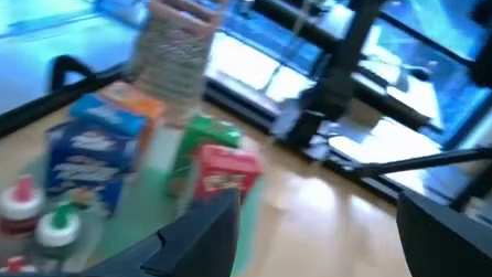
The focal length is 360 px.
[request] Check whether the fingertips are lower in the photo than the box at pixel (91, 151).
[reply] Yes.
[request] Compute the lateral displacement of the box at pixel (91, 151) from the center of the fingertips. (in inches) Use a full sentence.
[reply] To line the gripper up with the box at pixel (91, 151), it needs to move 7.8 in left.
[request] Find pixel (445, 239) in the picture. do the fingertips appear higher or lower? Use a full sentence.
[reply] The fingertips are higher in the picture.
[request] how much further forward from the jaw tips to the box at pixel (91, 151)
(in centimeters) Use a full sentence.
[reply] Moving straight along its axis, the tool tip reaches the level of the box at pixel (91, 151) after 22.3 cm.
